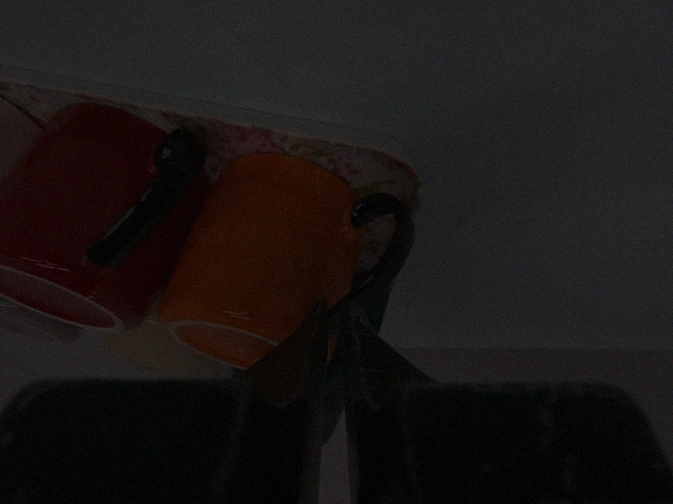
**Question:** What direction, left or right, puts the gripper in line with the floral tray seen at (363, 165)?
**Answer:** Right

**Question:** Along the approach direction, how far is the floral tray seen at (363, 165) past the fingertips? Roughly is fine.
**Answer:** 73 millimetres

